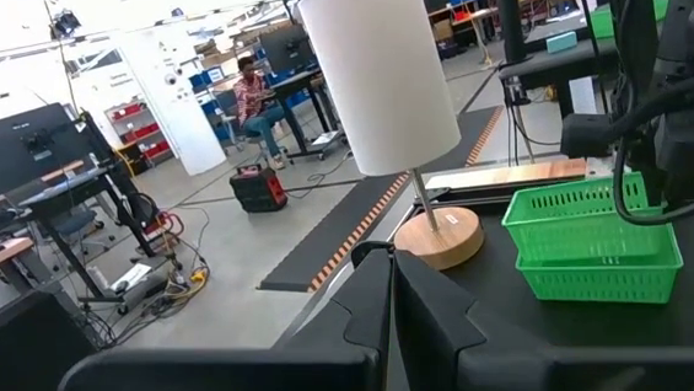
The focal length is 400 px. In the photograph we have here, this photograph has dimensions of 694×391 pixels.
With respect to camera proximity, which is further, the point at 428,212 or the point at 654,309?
the point at 428,212

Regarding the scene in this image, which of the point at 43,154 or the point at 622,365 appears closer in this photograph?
the point at 622,365

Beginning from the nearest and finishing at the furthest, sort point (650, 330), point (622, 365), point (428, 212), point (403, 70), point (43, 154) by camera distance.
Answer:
1. point (622, 365)
2. point (650, 330)
3. point (403, 70)
4. point (428, 212)
5. point (43, 154)

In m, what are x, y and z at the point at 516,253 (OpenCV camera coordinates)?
(0.246, 0.085, 0.571)

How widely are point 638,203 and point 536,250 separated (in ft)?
0.380

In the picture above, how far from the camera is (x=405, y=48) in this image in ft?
1.569

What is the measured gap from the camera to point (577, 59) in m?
0.923

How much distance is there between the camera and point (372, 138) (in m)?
0.530

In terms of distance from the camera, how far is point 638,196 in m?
0.407

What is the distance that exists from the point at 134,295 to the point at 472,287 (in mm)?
3326

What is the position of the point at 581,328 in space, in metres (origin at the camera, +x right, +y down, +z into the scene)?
(0.252, 0.143, 0.418)

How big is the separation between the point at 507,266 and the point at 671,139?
294 millimetres

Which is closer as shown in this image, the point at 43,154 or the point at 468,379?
the point at 468,379

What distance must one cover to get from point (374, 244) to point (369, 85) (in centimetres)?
31.9

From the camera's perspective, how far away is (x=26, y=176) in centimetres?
264.7

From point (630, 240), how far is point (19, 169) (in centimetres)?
330.3

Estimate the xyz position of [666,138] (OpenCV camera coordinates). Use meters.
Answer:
(0.251, -0.045, 0.305)

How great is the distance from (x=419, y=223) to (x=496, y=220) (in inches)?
5.10

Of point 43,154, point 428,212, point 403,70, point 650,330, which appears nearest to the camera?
point 650,330

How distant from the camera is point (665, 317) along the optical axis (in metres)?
0.392

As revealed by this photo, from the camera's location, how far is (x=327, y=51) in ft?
1.638

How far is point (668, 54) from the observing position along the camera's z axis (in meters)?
0.305

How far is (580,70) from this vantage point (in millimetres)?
935
